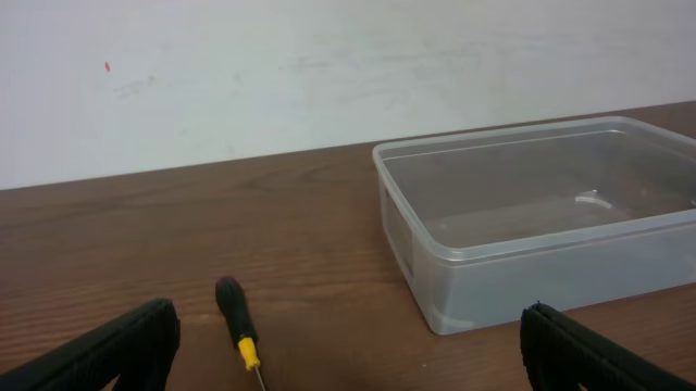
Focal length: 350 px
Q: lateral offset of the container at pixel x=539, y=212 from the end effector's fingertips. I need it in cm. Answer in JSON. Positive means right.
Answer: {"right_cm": 22.6}
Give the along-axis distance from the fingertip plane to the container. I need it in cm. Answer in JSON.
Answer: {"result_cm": 29.8}
